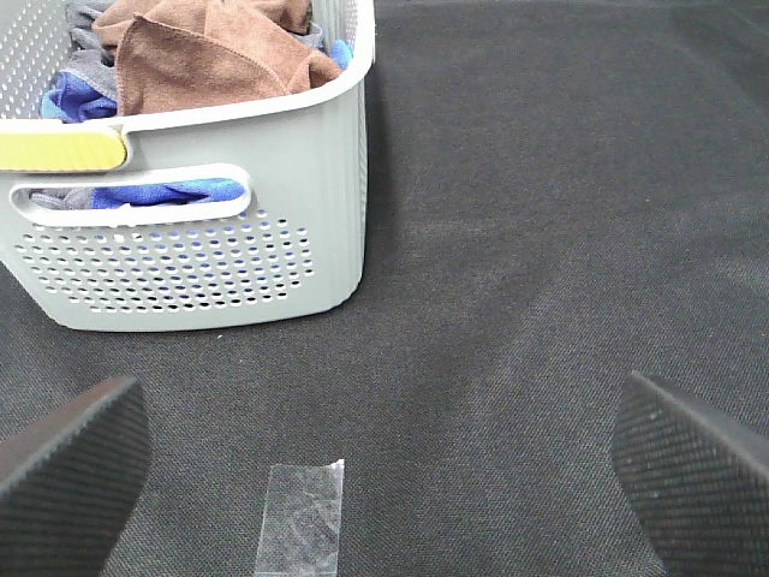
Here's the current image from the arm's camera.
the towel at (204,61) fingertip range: 39.3 cm
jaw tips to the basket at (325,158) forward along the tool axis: 21.6 cm
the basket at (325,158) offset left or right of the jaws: 2.8 cm left
